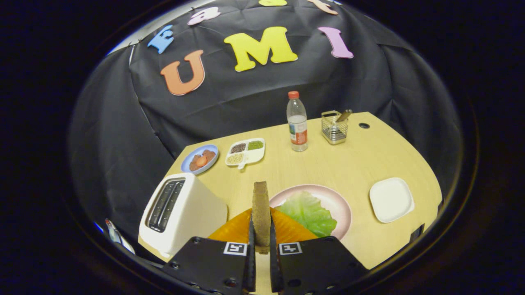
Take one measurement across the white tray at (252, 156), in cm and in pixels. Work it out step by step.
Real size ≈ 17.1 cm
Edges: (224, 159), (265, 149)
Size in pixels = √((265 - 224)² + (159 - 149)²) = 42 px
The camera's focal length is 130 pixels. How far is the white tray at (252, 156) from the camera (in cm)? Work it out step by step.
Depth = focal length × real size / size in pixels = 130 × 17.1 / 42 = 52.9 cm
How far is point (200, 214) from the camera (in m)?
0.199
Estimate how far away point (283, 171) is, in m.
0.418
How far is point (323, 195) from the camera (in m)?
0.284
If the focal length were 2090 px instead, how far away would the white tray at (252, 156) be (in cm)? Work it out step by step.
Depth = focal length × real size / size in pixels = 2090 × 17.1 / 42 = 850.9 cm
